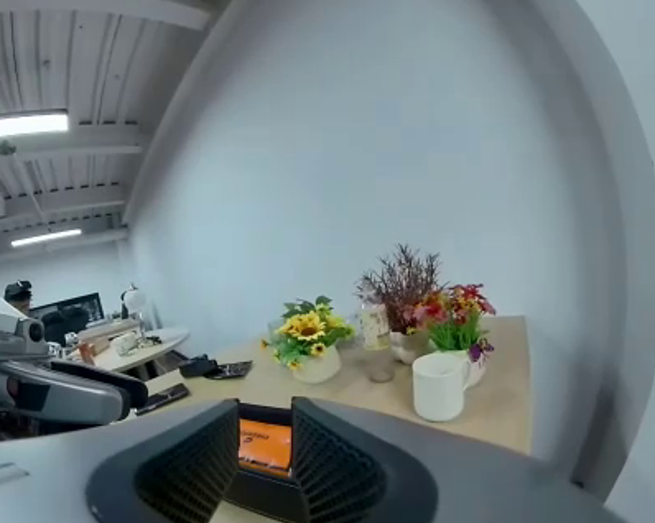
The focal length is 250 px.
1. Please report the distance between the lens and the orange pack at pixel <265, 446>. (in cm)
26.4 centimeters.
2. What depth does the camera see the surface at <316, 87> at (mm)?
1007 millimeters.
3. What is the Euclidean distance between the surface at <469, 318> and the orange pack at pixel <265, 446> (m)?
0.415 meters.
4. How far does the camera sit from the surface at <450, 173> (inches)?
31.2 inches.
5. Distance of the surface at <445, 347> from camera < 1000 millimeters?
Yes.
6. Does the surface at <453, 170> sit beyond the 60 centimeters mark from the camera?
Yes.
